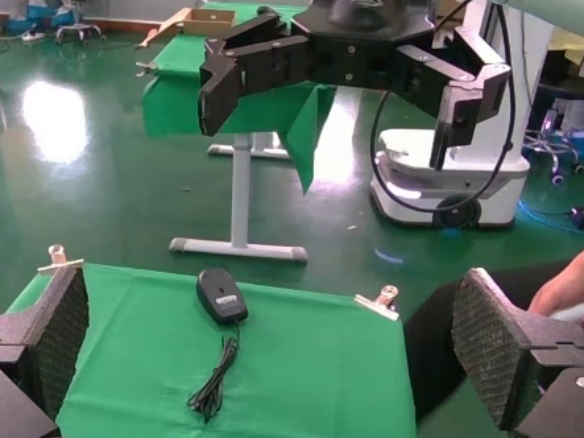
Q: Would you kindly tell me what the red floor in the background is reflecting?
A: The floor is green, and it reflects bright light.
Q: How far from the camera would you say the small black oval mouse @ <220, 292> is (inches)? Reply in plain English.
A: The camera is separated from the small black oval mouse @ <220, 292> by 32.0 in.
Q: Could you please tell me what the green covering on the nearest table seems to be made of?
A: It seems to be made of fabric.
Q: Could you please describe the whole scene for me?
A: This is an indoor workspace with a shiny floor and tables draped in cloth. A dark device with a bundled cable lies on the nearest table, while black gripper parts frame the view. Behind it are another table and a white wheeled machine, and a person is partly visible at the right.
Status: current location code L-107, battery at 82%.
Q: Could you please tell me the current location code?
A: It is L-107.
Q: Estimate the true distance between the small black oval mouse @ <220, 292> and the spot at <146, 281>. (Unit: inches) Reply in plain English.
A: Going straight from the small black oval mouse @ <220, 292> to the spot at <146, 281> covers 5.8 in.
